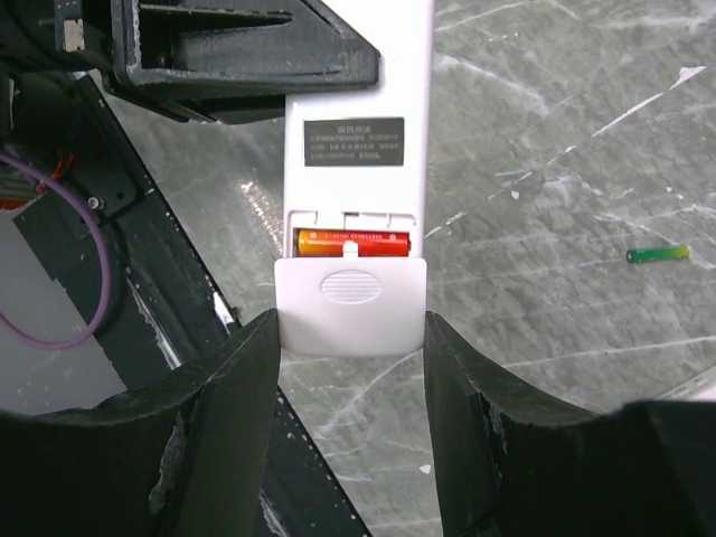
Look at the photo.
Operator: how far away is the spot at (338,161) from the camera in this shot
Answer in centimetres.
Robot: roughly 16.1 cm
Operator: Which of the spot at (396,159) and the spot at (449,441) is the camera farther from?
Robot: the spot at (396,159)
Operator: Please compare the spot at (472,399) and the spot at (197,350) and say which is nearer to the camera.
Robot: the spot at (472,399)
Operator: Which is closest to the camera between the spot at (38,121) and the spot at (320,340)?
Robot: the spot at (320,340)
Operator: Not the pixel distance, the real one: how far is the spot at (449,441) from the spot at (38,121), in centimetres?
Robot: roughly 39.0 cm
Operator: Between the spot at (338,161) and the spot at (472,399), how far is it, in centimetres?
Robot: roughly 10.9 cm
